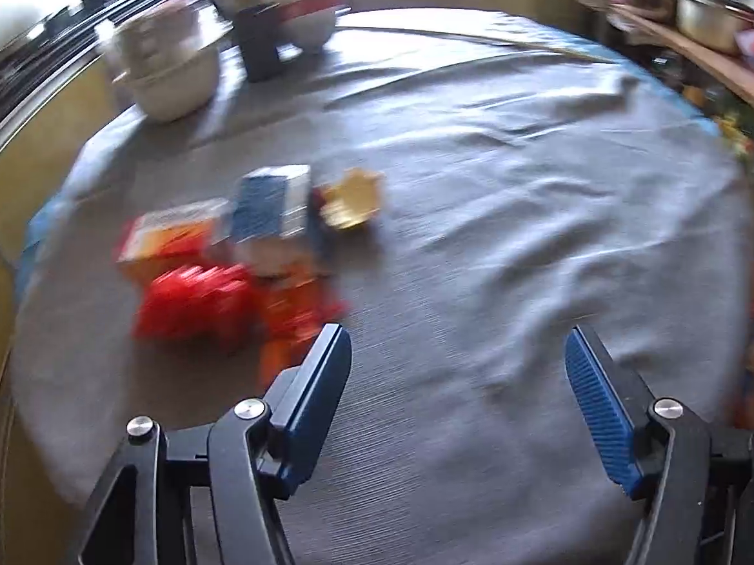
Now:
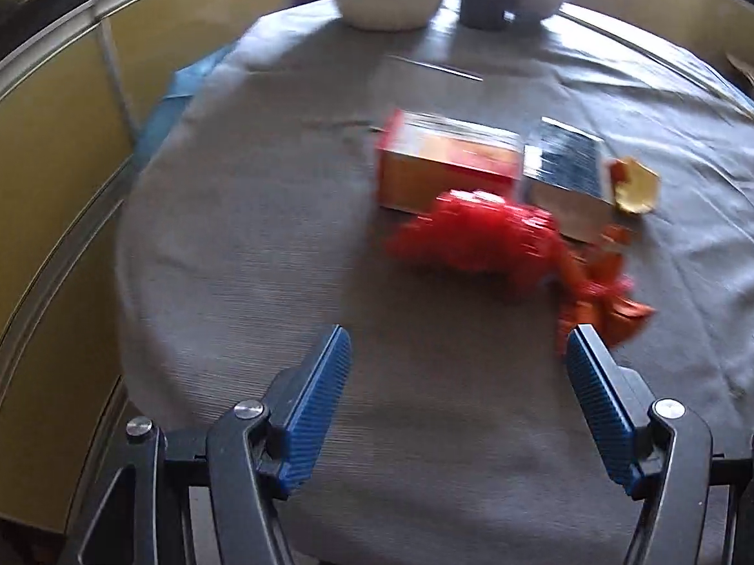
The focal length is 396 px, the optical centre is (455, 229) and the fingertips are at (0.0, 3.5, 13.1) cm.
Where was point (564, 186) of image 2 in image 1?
[243, 237]
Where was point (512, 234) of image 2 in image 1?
[195, 300]
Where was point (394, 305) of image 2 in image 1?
[158, 378]
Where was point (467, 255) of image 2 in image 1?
[176, 326]
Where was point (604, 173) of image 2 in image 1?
[297, 204]
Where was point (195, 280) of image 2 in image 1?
[57, 391]
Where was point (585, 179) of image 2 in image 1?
[269, 221]
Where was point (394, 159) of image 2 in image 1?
[128, 265]
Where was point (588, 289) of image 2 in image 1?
[286, 323]
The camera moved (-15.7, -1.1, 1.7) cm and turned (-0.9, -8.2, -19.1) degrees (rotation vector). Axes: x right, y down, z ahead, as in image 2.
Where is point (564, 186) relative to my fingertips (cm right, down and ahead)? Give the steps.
Match in image 1: (243, 237)
Lens distortion: too large to triangulate
Depth ≈ 22.8 cm
Right of the camera ≈ 6.5 cm
Down from the camera ≈ -2.6 cm
From the fingertips = (right, down, depth) - fingertips = (6.5, -2.6, 22.8) - (0.0, 3.5, 13.1) = (6.5, -6.1, 9.7) cm
Between the fingers? no
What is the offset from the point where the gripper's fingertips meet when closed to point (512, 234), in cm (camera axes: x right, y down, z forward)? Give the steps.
Match in image 1: (195, 300)
Lens distortion: too large to triangulate
Depth ≈ 19.7 cm
Right of the camera = (x - centre x) × depth / focal length = (512 - 455) × 19.7 / 396 = 2.8 cm
Down from the camera = (y - centre y) × depth / focal length = (234 - 229) × 19.7 / 396 = 0.2 cm
From the fingertips = (right, down, depth) - fingertips = (2.8, 0.2, 19.7) - (0.0, 3.5, 13.1) = (2.8, -3.3, 6.6) cm
Between the fingers? no
